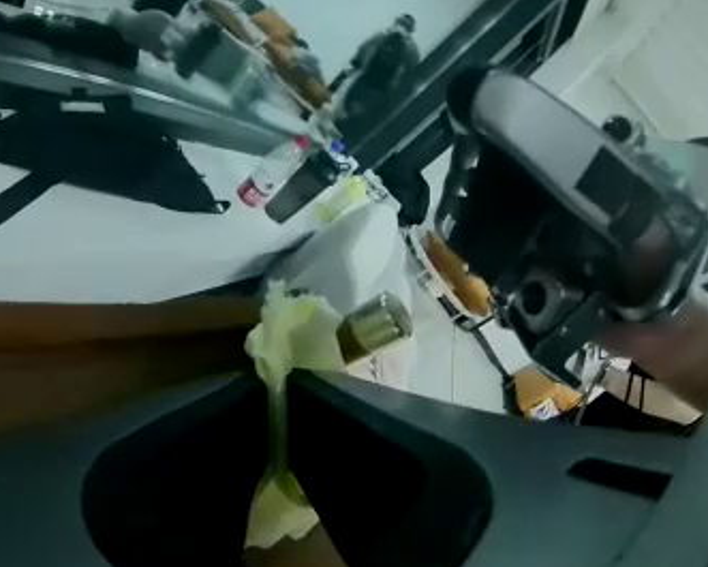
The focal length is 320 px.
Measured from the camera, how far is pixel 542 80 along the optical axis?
1.947 m

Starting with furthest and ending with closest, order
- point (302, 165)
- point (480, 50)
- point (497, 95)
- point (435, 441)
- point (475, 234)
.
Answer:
point (480, 50) > point (302, 165) > point (475, 234) > point (497, 95) > point (435, 441)

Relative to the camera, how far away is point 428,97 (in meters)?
1.416

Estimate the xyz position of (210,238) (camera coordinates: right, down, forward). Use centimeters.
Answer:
(-27.7, -8.2, 58.2)

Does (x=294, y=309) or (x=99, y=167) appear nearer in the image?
(x=294, y=309)

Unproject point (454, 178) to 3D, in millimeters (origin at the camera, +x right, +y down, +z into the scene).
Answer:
(57, -55, 174)

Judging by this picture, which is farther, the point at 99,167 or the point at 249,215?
the point at 249,215

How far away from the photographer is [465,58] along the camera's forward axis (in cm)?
130.6

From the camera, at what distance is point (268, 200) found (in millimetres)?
742

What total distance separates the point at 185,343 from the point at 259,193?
60.5 cm

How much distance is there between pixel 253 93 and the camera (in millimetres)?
1011

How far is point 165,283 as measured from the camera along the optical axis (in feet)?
1.550

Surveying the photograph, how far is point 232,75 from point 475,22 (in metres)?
1.159

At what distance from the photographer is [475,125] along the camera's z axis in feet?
0.363

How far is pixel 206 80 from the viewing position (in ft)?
2.997

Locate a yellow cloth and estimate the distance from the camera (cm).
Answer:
[291,332], 11.3 cm

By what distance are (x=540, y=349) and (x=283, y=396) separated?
13.8 centimetres

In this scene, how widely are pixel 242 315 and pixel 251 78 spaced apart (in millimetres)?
1186
